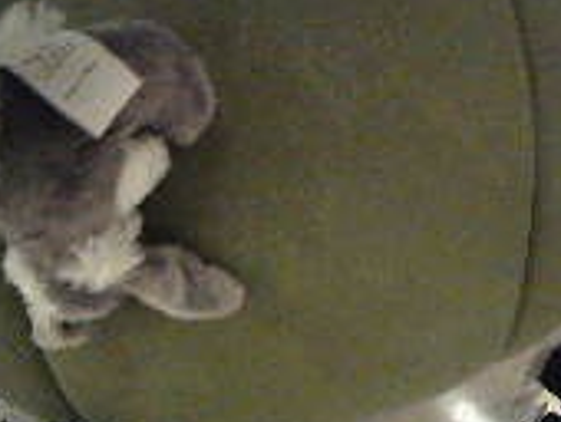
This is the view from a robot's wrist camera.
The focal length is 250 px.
What's the depth to pixel (513, 156)? 7.3 inches.
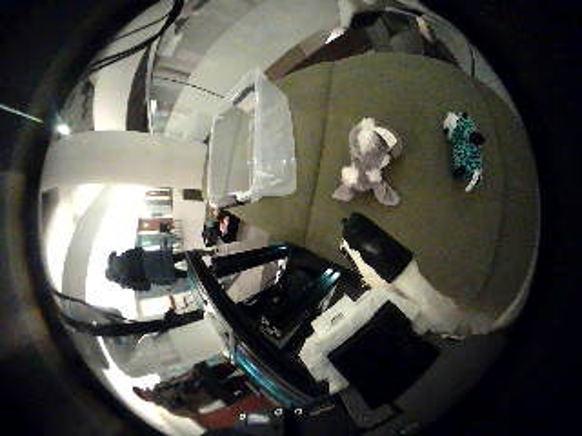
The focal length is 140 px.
What's the depth to pixel (239, 209)? 26.7 inches.
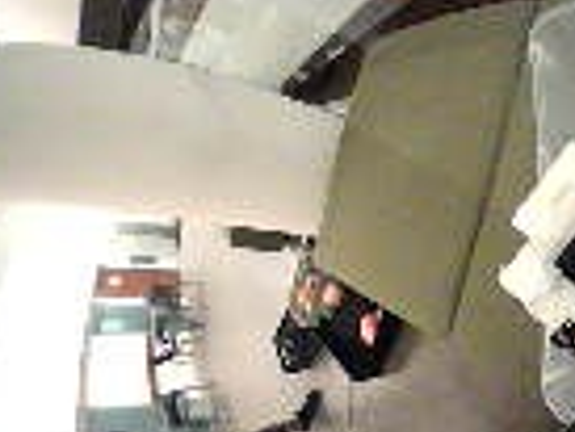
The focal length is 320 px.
What's the depth to pixel (346, 371)? 50.9 inches.
